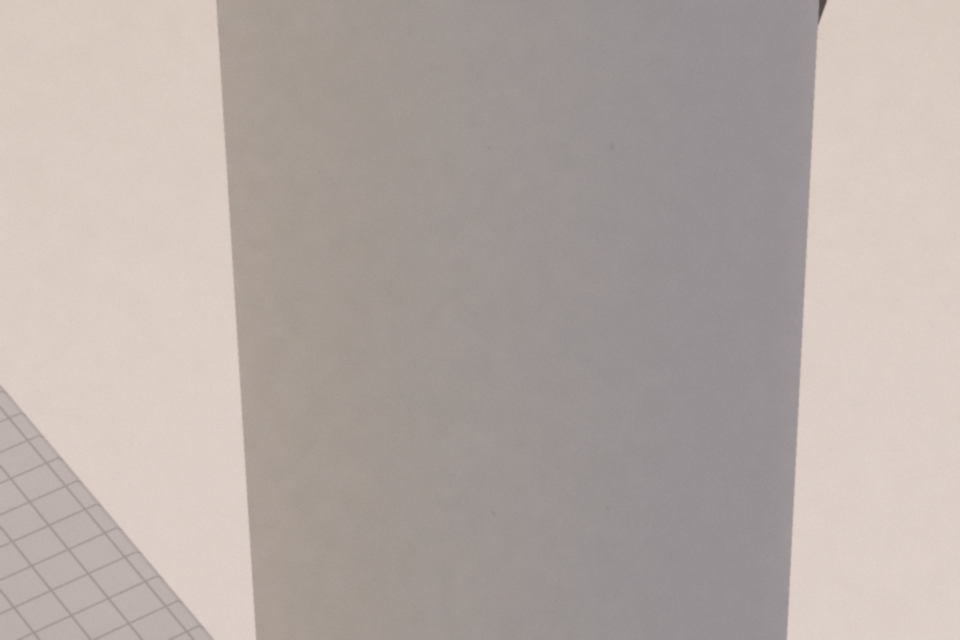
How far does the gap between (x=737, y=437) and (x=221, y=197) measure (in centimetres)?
223.0

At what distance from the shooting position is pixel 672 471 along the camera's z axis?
0.445 metres

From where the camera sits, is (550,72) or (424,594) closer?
(550,72)

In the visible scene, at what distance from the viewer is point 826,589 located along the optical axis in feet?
7.644

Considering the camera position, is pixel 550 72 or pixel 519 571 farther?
pixel 519 571

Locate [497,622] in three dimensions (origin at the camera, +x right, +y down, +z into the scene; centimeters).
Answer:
(0.2, 4.1, 45.3)

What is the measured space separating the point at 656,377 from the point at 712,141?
0.033 m

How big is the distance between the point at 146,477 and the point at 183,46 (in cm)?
52.3

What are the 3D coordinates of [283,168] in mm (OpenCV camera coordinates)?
(-25, -19, 428)

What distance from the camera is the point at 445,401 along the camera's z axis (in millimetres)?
434

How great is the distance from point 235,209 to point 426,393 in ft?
0.123

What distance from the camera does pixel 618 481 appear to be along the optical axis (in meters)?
0.443

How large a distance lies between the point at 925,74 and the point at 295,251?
238.3 centimetres

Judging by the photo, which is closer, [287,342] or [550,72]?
[550,72]

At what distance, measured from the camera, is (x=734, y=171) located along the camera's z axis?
0.427 meters

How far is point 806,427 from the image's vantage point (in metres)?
2.455

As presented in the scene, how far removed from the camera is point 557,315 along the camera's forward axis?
0.425 metres

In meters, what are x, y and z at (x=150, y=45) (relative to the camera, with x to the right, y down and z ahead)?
(-0.276, -0.230, 2.821)

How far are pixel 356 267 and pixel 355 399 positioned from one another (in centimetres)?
2.1

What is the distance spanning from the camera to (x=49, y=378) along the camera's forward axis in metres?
2.506

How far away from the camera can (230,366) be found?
8.247ft
